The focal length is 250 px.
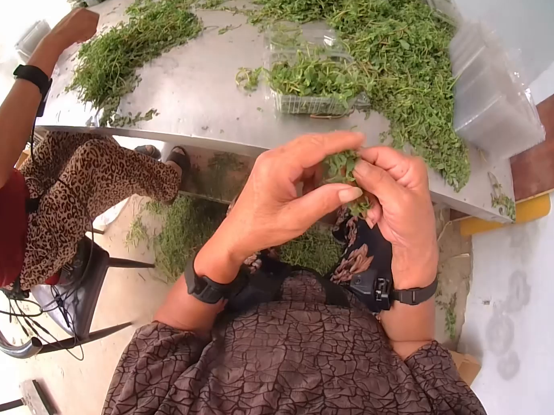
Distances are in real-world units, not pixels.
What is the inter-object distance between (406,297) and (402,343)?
79 mm

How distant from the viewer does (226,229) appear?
0.21 m

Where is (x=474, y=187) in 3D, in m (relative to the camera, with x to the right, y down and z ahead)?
(0.325, -0.035, 0.313)

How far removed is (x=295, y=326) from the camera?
0.27 m

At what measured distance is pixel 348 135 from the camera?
7.19 inches

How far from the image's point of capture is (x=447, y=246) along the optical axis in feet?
3.25

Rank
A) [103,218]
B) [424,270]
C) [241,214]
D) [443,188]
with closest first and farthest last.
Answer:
[241,214]
[424,270]
[443,188]
[103,218]

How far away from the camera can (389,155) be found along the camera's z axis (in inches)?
8.07

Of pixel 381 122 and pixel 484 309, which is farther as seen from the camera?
pixel 484 309

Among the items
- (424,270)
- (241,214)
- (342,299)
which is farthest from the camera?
(342,299)

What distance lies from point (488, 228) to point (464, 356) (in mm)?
619

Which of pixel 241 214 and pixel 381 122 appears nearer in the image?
pixel 241 214

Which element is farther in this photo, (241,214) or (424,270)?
(424,270)

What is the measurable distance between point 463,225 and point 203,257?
4.147 feet

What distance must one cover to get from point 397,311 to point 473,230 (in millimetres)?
1097

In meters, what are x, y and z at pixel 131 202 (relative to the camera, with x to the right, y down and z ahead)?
(-0.715, -0.027, 1.072)

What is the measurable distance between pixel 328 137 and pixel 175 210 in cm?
99.1

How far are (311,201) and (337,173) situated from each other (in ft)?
0.12

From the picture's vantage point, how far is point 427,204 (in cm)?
19.6

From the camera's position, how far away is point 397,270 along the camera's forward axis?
0.25 metres

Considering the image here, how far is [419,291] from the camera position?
0.780 feet

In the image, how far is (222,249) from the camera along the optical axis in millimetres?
212

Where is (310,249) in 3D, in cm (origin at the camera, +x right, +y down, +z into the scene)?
(13.8, 17.3, 100.0)
